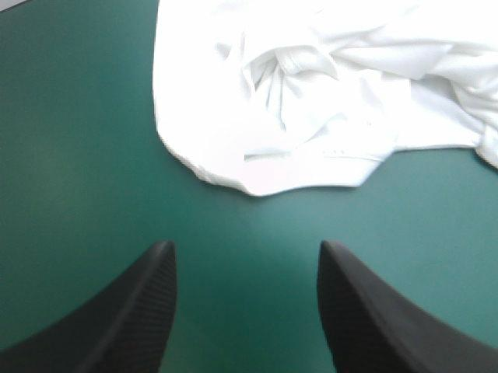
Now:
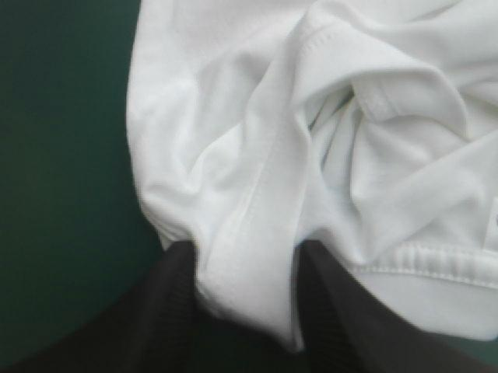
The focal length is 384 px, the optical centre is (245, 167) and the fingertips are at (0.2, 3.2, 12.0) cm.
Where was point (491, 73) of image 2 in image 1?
[345, 43]
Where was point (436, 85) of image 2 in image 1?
[316, 52]
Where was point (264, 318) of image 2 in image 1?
[233, 183]
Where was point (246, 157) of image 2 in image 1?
[221, 100]
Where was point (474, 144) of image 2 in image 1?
[342, 83]
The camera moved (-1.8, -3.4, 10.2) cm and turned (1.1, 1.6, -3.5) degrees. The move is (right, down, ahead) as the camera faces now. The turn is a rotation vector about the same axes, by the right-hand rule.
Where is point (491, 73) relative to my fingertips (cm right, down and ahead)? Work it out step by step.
Match in image 1: (345, 43)
Lens distortion: small
Without the rotation = (345, 43) rotated by (-1.1, -1.6, 3.5) degrees = (340, 58)
Shift in x = 340 - 491 = -151 px
Pixels from centre = 340 - 245 = 95 px
Depth = (focal length * move right - pixels from centre * move ahead) / shift = (384 * (-1.8) - 95 * 10.2) / (-151) = (-691.2 - 969) / (-151) = -1660.2 / (-151) = 11.0 cm
Right of the camera = (x - centre x) * depth / focal length = (491 - 245) * 11.0 / 384 = 7.0 cm
Down from the camera = (y - centre y) * depth / focal length = (73 - 167) * 11.0 / 384 = -2.7 cm
From the fingertips = (right, down, depth) - fingertips = (7.0, -2.7, 11.0) - (0.2, 3.2, 12.0) = (6.8, -5.9, -1.0) cm
Is that point where the fingertips would close? no
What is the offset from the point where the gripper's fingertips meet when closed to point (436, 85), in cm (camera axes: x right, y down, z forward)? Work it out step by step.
Match in image 1: (316, 52)
Lens distortion: small
Without the rotation = (316, 52) rotated by (-1.1, -1.6, 3.5) degrees = (311, 65)
Shift in x = 311 - 436 = -125 px
Pixels from centre = 311 - 245 = 66 px
Depth = (focal length * move right - pixels from centre * move ahead) / shift = (384 * (-1.8) - 66 * 10.2) / (-125) = (-691.2 - 673.2) / (-125) = -1364.4 / (-125) = 10.9 cm
Right of the camera = (x - centre x) * depth / focal length = (436 - 245) * 10.9 / 384 = 5.4 cm
Down from the camera = (y - centre y) * depth / focal length = (85 - 167) * 10.9 / 384 = -2.3 cm
From the fingertips = (right, down, depth) - fingertips = (5.4, -2.3, 10.9) - (0.2, 3.2, 12.0) = (5.2, -5.5, -1.1) cm
Is that point where the fingertips would close? no
